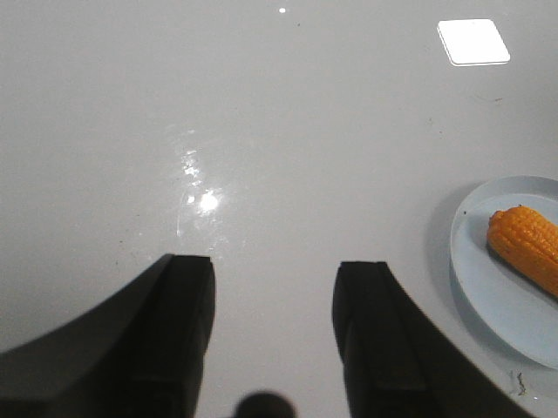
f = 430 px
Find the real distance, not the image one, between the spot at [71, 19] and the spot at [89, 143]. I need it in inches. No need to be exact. ~8in
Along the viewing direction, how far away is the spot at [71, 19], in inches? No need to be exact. It's roughly 22in from the lens.
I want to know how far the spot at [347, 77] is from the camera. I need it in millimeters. Roughly 522mm from the viewpoint.
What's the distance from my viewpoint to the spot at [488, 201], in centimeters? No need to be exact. About 43cm from the camera.
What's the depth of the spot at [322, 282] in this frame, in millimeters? I'd say 385mm.
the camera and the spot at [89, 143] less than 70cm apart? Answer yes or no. Yes
